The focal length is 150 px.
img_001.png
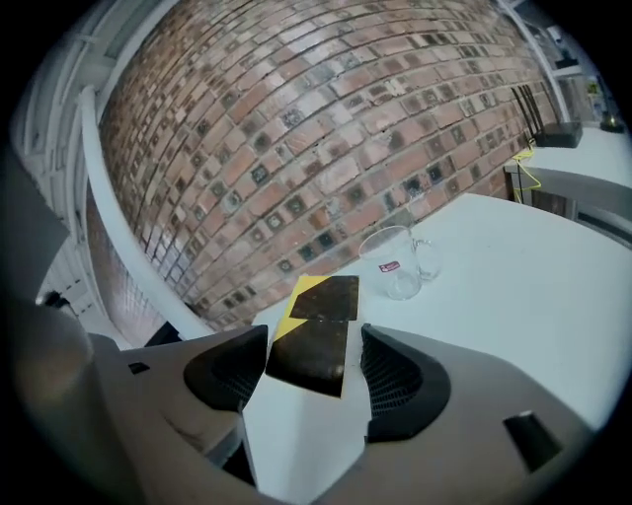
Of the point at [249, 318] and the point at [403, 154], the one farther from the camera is the point at [249, 318].
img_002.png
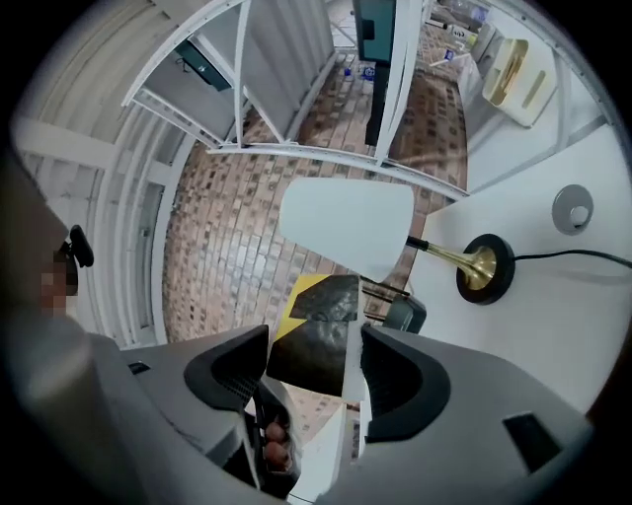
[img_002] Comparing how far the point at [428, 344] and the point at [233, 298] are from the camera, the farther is the point at [233, 298].
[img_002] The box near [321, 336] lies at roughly 4 inches from the camera.
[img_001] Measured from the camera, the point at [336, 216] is 17 inches away.
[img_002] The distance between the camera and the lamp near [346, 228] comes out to 8 inches.
